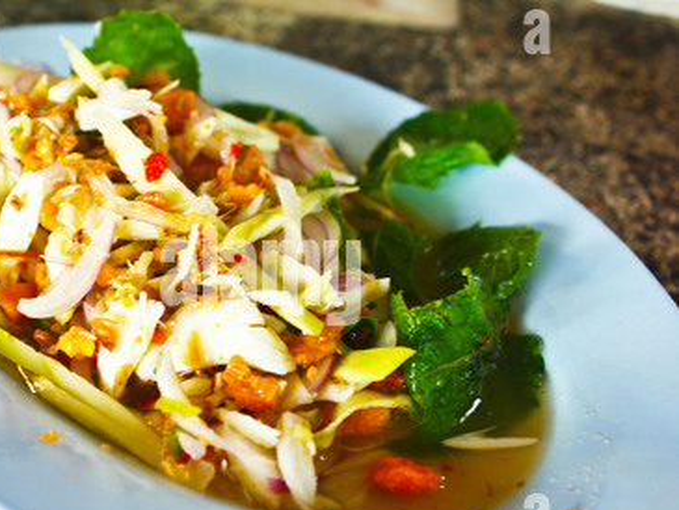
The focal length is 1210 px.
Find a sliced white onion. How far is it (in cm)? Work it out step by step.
Location: (73, 278)
Endpoints: (36, 317), (114, 216)
Size in pixels = sqrt((114 - 36)^2 + (317 - 216)^2) = 128 px
True size: about 3.5 cm
Depth = focal length * true size / size in pixels = 1210 * 3.5 / 128 = 33.1 cm
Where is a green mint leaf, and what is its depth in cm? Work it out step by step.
Location: (447, 354)
Endpoints: (432, 440), (465, 272)
Size in pixels = sqrt((465 - 432)^2 + (440 - 272)^2) = 171 px
True size: about 4.8 cm
Depth = focal length * true size / size in pixels = 1210 * 4.8 / 171 = 34.0 cm
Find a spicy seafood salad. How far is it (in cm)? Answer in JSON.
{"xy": [226, 274], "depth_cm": 33.0}
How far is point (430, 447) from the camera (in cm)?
33.8
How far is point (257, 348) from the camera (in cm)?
32.3
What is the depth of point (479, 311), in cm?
34.6
